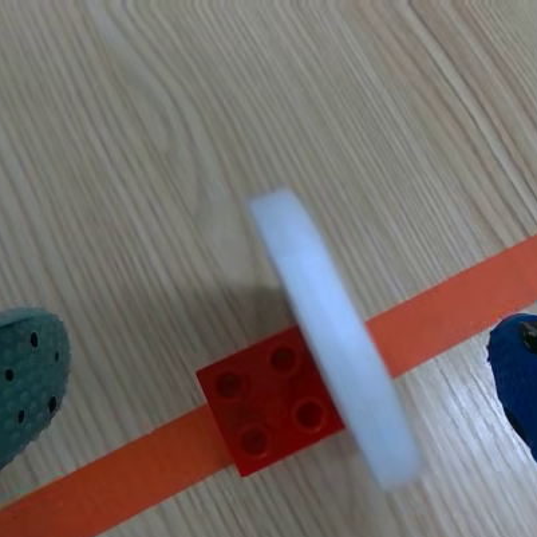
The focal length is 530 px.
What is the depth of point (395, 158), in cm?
18.1
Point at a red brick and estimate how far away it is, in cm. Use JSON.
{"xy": [268, 406], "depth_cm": 14.4}
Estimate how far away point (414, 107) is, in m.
0.185
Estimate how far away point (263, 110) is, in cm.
18.1
